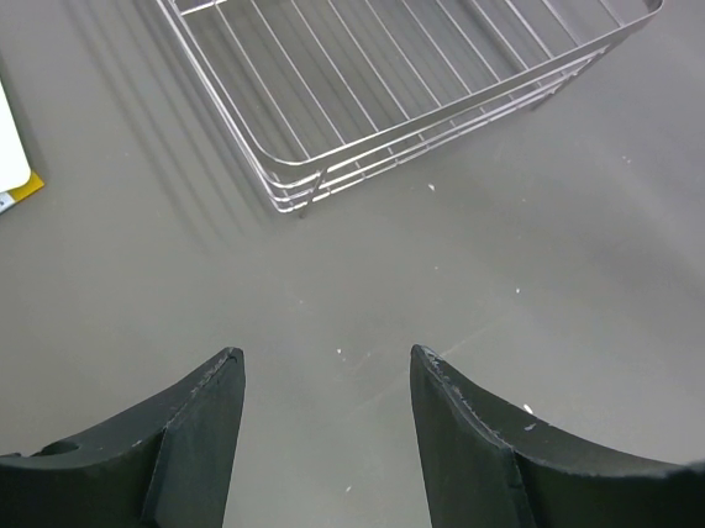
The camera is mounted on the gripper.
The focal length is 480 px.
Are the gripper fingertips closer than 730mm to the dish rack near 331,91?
Yes
